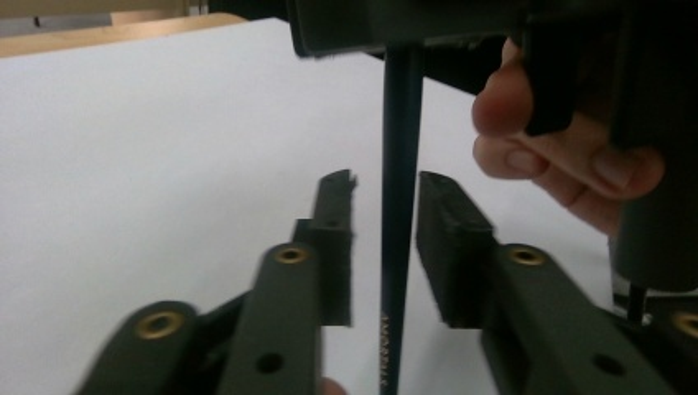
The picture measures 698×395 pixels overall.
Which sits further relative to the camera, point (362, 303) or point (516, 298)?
point (362, 303)

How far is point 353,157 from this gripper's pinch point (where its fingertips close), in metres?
0.193

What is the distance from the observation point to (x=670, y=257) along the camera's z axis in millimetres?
115

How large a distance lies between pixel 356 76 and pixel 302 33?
1.285 ft

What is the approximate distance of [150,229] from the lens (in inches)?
7.85

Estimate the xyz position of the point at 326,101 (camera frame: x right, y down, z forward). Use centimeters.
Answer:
(-2.3, -9.9, 36.9)

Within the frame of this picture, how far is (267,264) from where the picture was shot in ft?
0.240

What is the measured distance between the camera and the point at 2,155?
218 millimetres

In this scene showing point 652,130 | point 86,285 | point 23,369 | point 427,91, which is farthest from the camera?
point 427,91

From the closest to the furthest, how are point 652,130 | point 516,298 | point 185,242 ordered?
point 516,298, point 652,130, point 185,242

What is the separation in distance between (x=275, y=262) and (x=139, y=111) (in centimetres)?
27.5

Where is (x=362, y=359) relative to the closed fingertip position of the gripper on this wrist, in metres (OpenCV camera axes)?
(-0.003, 0.075, 0.057)

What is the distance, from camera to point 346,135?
12.80 inches

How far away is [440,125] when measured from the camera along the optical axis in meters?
0.380

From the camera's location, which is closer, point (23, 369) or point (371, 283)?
point (23, 369)

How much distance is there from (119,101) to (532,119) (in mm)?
312

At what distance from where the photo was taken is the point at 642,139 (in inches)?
3.27

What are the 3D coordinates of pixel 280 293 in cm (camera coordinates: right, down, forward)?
(-1.2, 1.7, 6.5)

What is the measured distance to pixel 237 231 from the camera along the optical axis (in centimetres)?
21.2

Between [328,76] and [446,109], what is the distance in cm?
14.3

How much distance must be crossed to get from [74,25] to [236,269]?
2558 mm

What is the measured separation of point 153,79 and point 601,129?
1.157ft

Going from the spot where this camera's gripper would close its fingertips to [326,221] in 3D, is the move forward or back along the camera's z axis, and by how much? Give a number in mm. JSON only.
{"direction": "back", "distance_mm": 27}

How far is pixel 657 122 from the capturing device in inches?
3.26

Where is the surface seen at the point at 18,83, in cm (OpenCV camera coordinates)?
(-26.2, -9.1, 28.1)

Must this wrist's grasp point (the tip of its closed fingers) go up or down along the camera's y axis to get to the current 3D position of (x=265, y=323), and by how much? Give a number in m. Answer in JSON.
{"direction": "down", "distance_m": 0.019}
